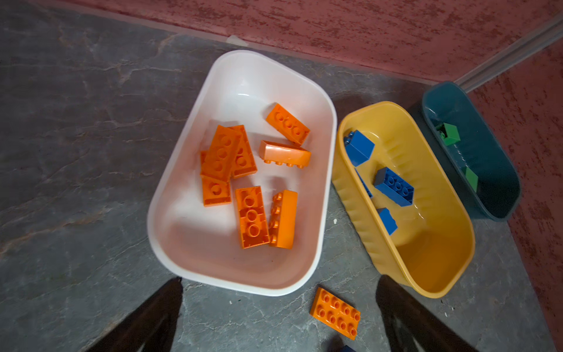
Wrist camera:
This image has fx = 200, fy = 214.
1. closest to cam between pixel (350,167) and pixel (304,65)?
Pixel (350,167).
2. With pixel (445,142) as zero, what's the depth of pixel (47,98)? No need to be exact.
-190 mm.
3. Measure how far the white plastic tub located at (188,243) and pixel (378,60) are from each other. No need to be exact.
501 mm.
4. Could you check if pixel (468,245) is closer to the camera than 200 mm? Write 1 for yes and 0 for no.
0
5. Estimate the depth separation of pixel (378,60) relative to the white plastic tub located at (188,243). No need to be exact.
228 mm.
